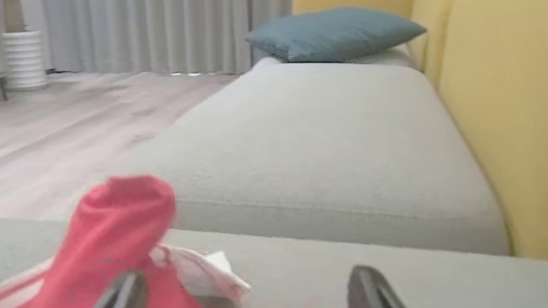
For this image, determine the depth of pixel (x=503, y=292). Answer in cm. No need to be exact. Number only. 34
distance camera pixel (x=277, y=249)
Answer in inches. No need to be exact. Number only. 16
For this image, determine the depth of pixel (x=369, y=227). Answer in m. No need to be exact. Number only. 0.58
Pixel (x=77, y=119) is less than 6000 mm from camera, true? Yes.
